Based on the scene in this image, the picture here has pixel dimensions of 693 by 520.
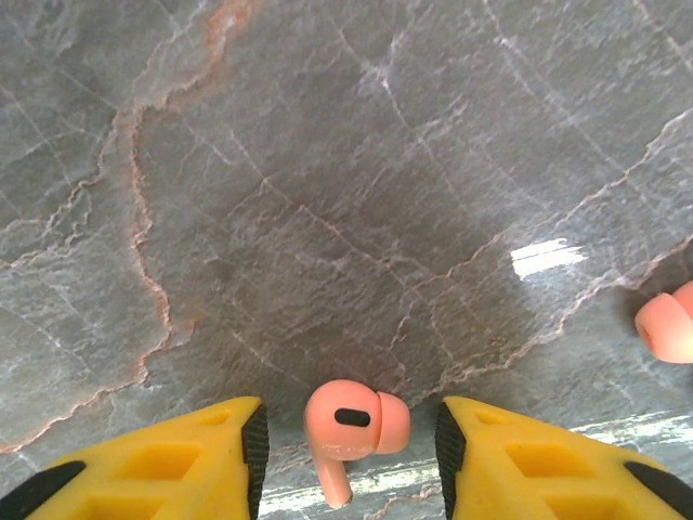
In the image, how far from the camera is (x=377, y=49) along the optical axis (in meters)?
0.071

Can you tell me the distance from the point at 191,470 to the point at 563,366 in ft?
0.241

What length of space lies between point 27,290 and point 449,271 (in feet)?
0.292

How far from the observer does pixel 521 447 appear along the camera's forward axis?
0.228 ft

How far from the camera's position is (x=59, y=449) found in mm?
103

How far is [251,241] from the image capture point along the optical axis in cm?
8.3

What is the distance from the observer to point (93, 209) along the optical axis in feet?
0.273

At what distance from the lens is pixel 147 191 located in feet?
0.267

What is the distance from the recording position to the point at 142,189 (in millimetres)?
81

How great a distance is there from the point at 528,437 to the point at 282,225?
58 mm

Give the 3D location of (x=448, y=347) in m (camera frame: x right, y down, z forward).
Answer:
(0.020, 0.019, 0.088)

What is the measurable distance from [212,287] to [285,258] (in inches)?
0.66

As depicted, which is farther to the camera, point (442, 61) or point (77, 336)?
point (77, 336)

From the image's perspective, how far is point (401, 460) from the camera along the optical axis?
9.8 cm

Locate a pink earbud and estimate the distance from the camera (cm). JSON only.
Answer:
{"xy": [352, 420], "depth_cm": 8.2}

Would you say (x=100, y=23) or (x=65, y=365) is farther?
(x=65, y=365)

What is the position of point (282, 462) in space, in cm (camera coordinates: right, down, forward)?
(-1.6, 4.9, 10.1)
